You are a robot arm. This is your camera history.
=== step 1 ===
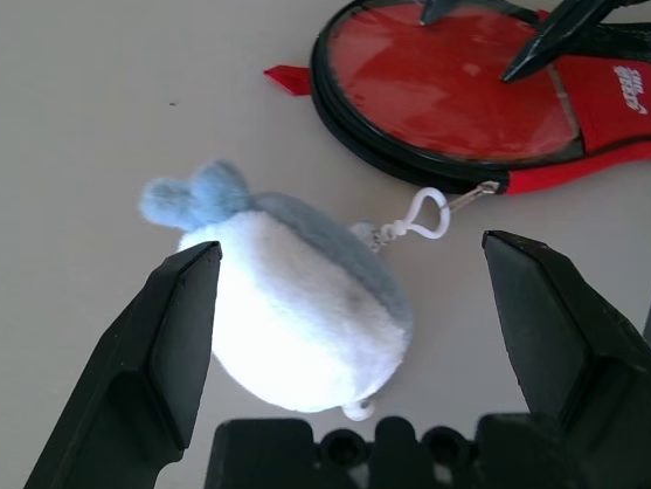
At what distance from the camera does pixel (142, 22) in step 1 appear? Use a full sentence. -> The depth of pixel (142, 22) in step 1 is 0.317 m.
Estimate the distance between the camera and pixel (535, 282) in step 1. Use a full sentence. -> The distance from the camera to pixel (535, 282) in step 1 comes out to 0.095 m.
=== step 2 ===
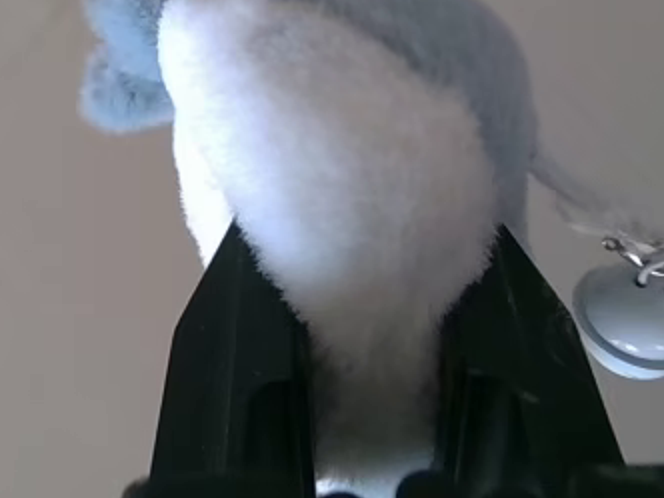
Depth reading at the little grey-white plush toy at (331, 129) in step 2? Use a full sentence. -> The range from the camera to the little grey-white plush toy at (331, 129) in step 2 is 0.096 m.
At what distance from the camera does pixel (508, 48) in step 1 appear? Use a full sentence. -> From where the picture was taken, pixel (508, 48) in step 1 is about 0.313 m away.
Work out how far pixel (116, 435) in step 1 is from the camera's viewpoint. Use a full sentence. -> Measured from the camera, pixel (116, 435) in step 1 is 0.072 m away.
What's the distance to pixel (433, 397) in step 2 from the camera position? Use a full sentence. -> The z-distance from the camera to pixel (433, 397) in step 2 is 0.100 m.
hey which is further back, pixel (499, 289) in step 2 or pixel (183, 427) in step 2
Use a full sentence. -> Between pixel (499, 289) in step 2 and pixel (183, 427) in step 2, the more distant from the lens is pixel (499, 289) in step 2.
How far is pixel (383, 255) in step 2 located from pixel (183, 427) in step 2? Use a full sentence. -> The estimated distance from pixel (183, 427) in step 2 to pixel (383, 255) in step 2 is 0.032 m.
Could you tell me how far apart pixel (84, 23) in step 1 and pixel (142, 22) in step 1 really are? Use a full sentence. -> The segment joining pixel (84, 23) in step 1 and pixel (142, 22) in step 1 has a length of 0.038 m.
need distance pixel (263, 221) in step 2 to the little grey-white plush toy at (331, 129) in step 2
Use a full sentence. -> As the crow flies, pixel (263, 221) in step 2 to the little grey-white plush toy at (331, 129) in step 2 is 0.014 m.
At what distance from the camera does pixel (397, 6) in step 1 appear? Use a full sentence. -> The camera sees pixel (397, 6) in step 1 at a depth of 0.326 m.
